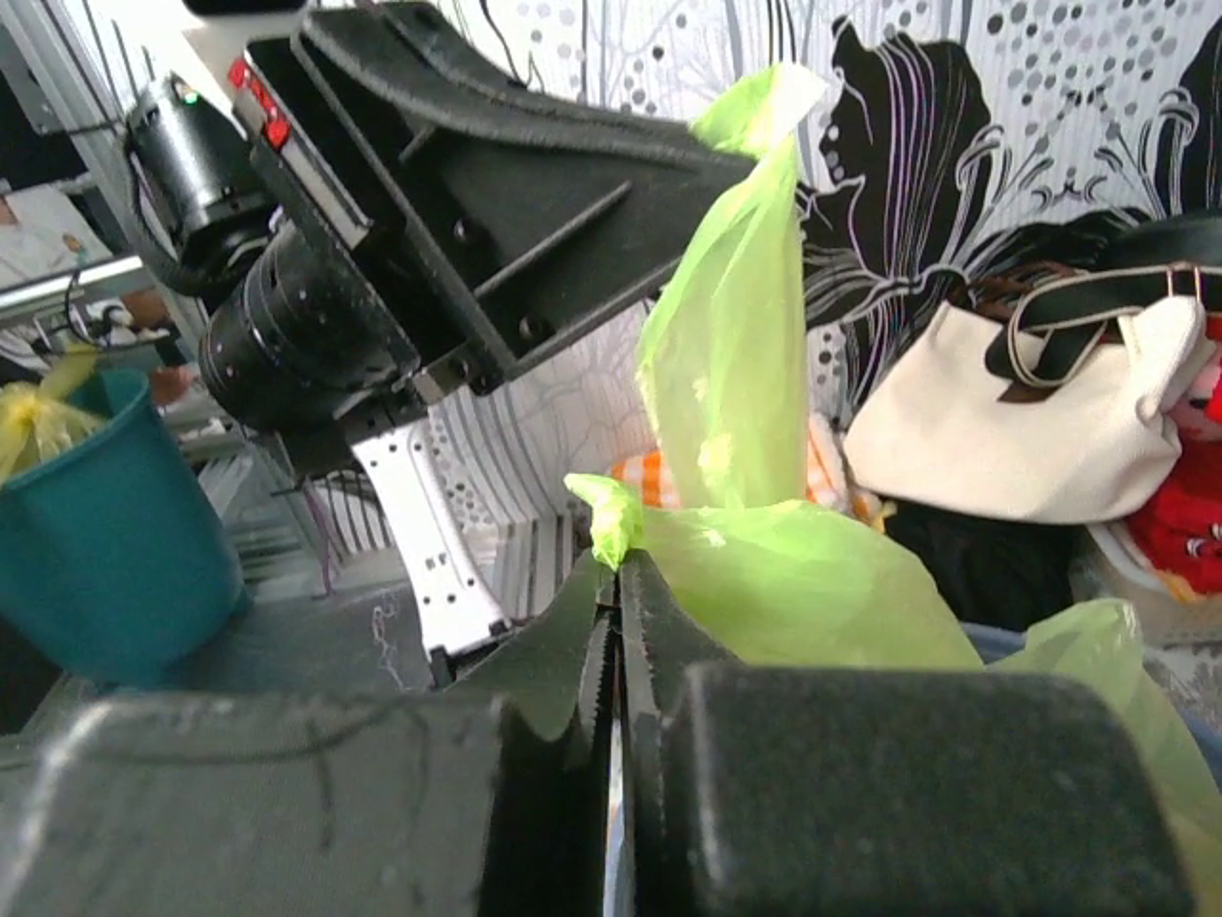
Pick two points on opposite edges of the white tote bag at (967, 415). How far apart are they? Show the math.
True size ≈ 28.1 cm
Edges: (855, 419), (1168, 408)
Size in the image = √((1168 - 855)² + (419 - 408)²) = 313 px
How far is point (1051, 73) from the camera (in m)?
0.660
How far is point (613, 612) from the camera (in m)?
0.108
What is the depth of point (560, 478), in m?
0.897
